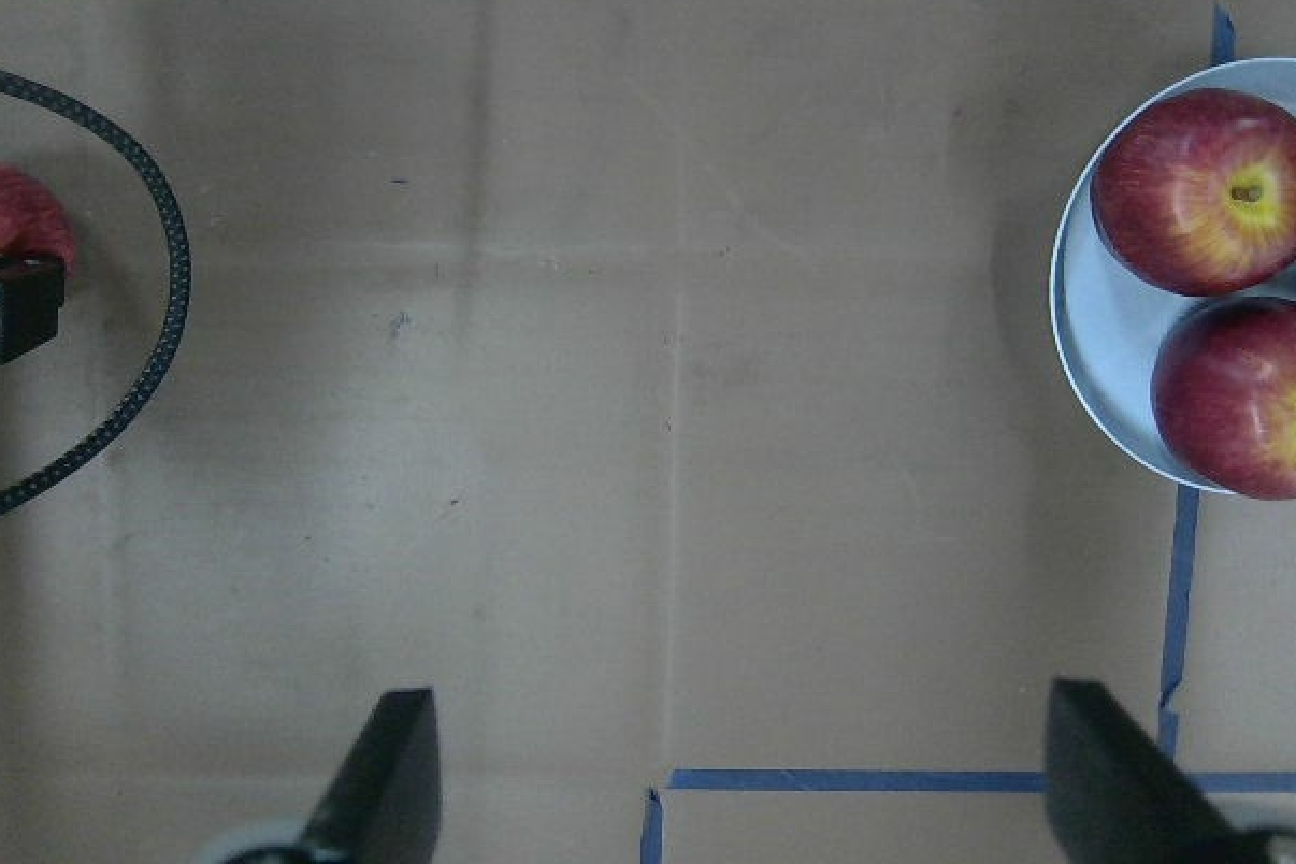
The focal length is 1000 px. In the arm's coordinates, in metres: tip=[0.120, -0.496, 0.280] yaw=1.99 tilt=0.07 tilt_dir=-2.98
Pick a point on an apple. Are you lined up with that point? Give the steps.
Apple: pixel (1208, 188)
Spot straight below the gripper: (681, 448)
Offset right in the picture ≈ 0.189 m
Offset up in the picture ≈ 0.101 m
Picture right, in the arm's axes = (cos(yaw), sin(yaw)) = (cos(1.99), sin(1.99)) = (-0.407, 0.913)
Picture up, in the arm's axes = (-sin(yaw), cos(yaw)) = (-0.913, -0.407)
Move = offset right * picture right + offset up * picture up = 0.189 * (-0.407, 0.913) + 0.101 * (-0.913, -0.407) = (-0.169, 0.131) m
New position = tip + move = (0.120, -0.496) + (-0.169, 0.131) = (-0.049, -0.365) m
Length of the move = sqrt((-0.169)^2 + 0.131^2) = 0.214 m
Lined up (within 0.02 m)? 0.214 >= 0.02, so no
